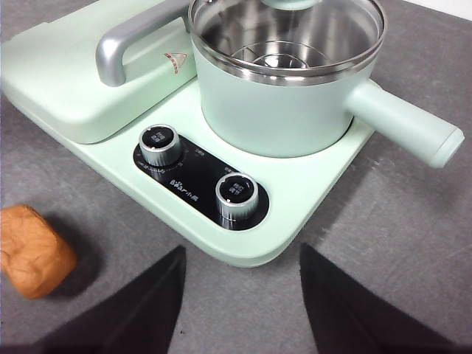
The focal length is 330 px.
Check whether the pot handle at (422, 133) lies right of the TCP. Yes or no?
yes
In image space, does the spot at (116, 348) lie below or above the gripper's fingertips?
In the shot, the spot at (116, 348) is below the gripper's fingertips.
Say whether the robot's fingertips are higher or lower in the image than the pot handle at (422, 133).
The robot's fingertips are lower in the image.
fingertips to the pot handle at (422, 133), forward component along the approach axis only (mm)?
The pot handle at (422, 133) is 122 mm ahead.
